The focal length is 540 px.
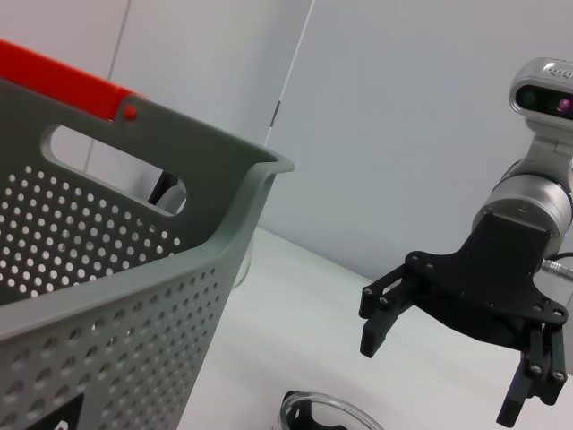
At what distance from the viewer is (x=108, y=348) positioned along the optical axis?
188 millimetres

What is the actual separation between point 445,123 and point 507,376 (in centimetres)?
35.3

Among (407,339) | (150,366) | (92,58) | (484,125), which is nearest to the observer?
(150,366)

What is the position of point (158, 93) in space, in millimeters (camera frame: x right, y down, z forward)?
(-132, -135, 594)

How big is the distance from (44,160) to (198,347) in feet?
0.578

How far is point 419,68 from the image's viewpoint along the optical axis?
78.4cm

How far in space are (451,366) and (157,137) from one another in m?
0.436

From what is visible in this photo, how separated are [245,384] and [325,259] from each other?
16.88 inches

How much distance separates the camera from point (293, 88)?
2.758 feet

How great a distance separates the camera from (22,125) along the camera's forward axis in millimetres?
364

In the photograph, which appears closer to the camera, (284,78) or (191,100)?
(191,100)

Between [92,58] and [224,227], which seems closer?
[224,227]

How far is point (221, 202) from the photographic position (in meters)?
0.324

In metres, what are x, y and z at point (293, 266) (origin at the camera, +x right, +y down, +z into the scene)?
(0.017, 0.067, 0.754)

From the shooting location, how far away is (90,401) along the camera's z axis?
0.190 m

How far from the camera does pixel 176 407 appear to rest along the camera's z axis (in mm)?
289

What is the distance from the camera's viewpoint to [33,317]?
0.134 meters

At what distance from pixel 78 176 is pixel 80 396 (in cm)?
20.9

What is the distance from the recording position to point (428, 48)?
77.7 cm

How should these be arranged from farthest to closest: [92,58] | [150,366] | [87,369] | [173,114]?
[92,58]
[173,114]
[150,366]
[87,369]

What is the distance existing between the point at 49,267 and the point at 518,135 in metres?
0.638

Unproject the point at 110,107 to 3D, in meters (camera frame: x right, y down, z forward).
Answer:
(-0.108, -0.071, 0.348)
